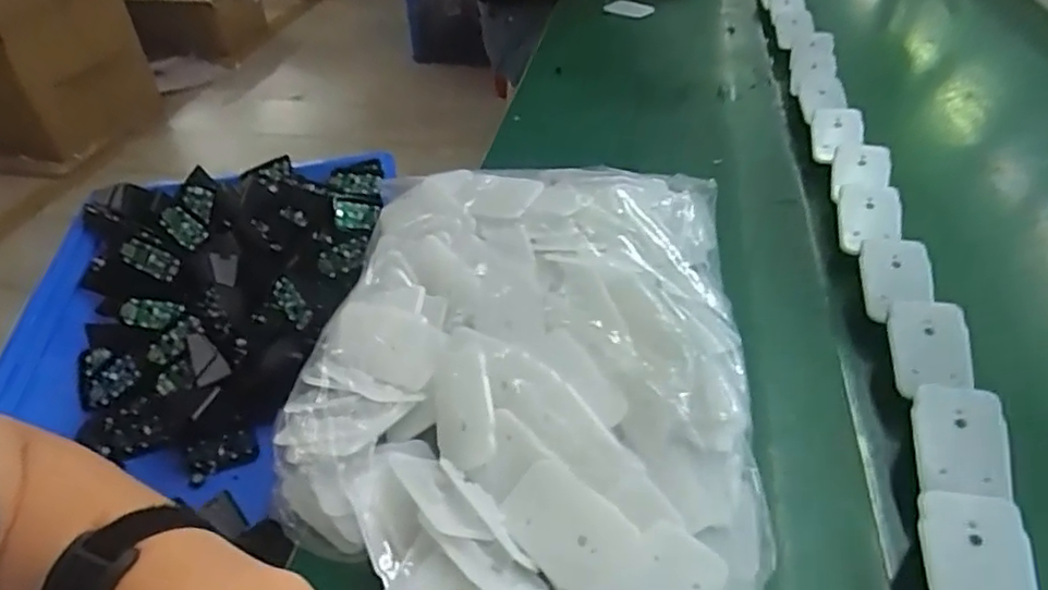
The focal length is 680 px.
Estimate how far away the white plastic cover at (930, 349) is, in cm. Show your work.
Edge pixels: (911, 301), (911, 398)
Real span ≈ 5.9 cm
Span in pixels = 398 − 301 = 97 px
Depth = focal length × real span / span in pixels = 680 × 5.9 / 97 = 41.4 cm
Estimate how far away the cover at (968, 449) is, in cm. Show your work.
Edge pixels: (962, 388), (962, 493)
Real span ≈ 5.5 cm
Span in pixels = 493 − 388 = 105 px
Depth = focal length × real span / span in pixels = 680 × 5.5 / 105 = 35.6 cm
